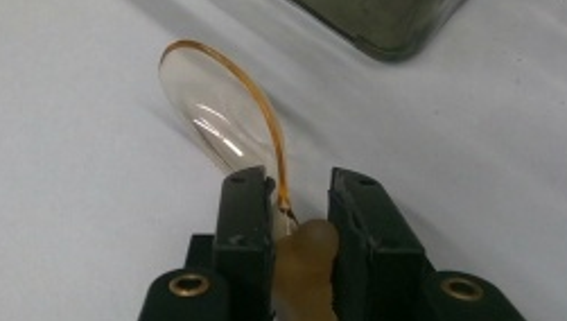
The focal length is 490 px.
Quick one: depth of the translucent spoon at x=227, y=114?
Looks like 12.6 centimetres.
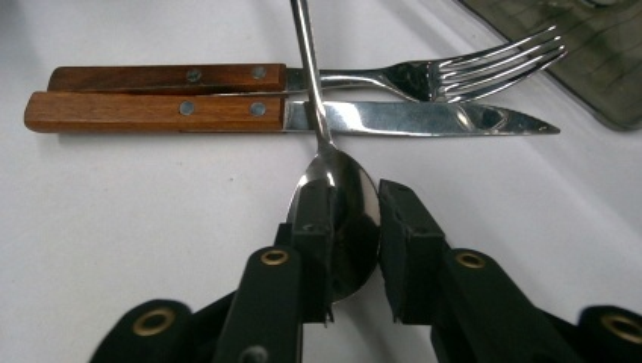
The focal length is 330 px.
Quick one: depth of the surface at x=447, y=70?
Looks like 13.8 centimetres.
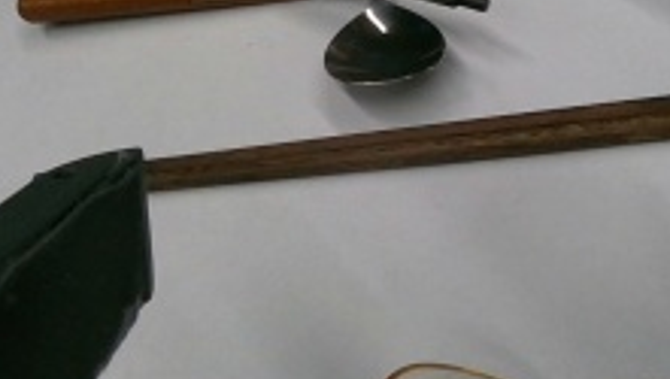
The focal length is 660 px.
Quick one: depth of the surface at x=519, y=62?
Looks like 19.2 centimetres.
